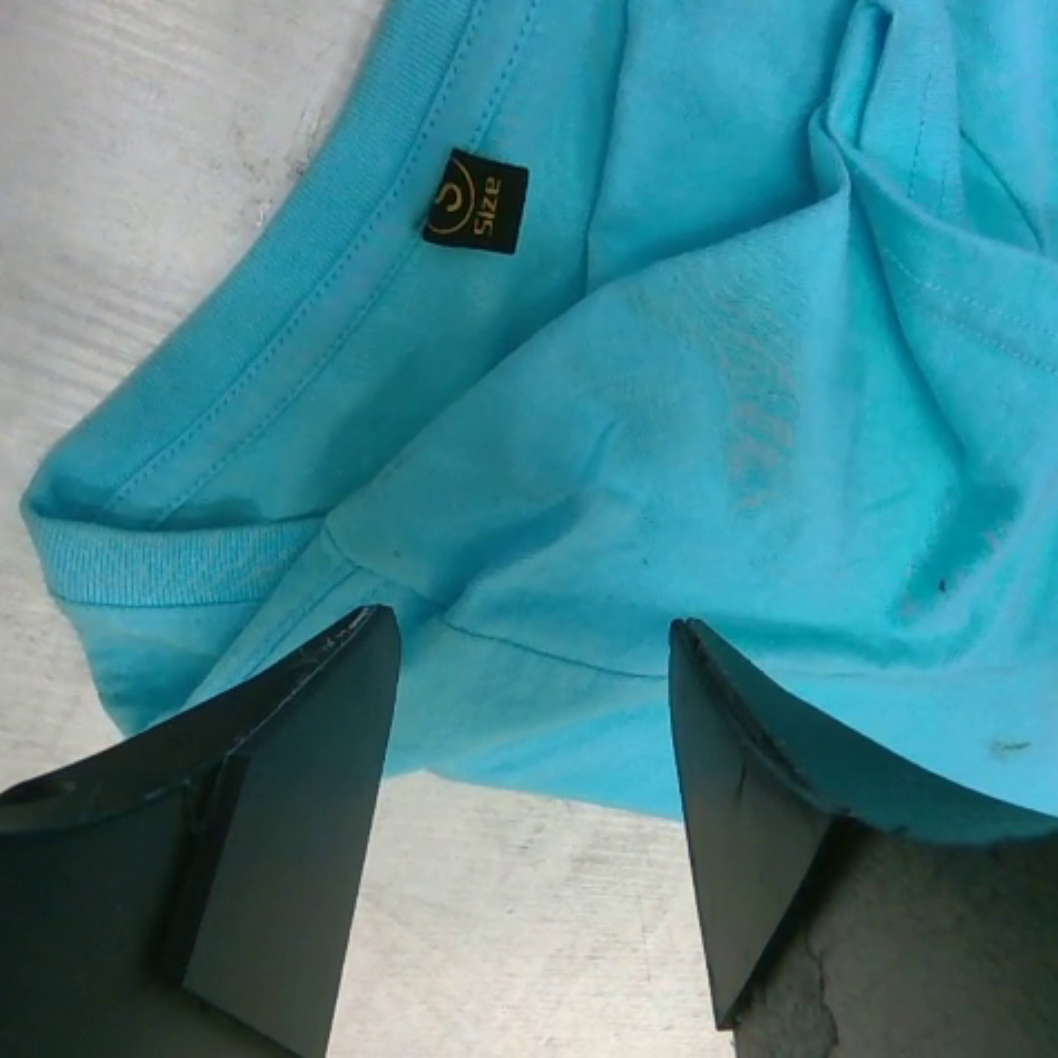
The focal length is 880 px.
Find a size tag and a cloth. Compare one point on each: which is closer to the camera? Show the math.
Size tag: at (477, 212), depth: about 15.7 cm
Cloth: at (802, 379), depth: about 17.7 cm
Comparison: 15.7 < 17.7
Closer: size tag
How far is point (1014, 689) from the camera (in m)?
0.250
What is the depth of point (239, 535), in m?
0.173
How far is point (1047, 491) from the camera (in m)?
0.203
